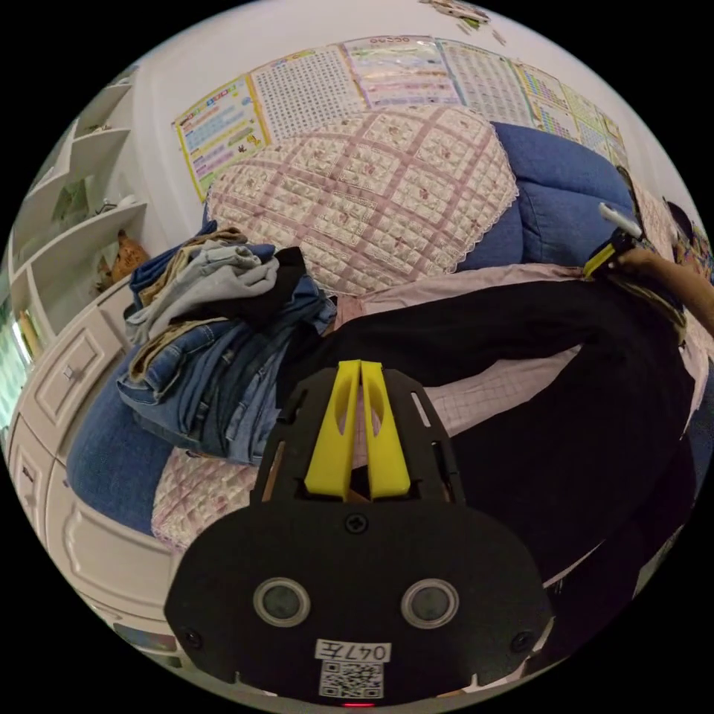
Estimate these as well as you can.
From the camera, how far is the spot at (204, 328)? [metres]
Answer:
0.337 metres
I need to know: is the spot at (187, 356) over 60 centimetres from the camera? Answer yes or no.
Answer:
No
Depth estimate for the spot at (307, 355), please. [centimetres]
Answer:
56.2 centimetres
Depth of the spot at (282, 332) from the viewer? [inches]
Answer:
20.8 inches
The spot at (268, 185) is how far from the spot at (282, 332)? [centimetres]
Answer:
63.4 centimetres
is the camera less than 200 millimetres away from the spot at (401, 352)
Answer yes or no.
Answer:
No
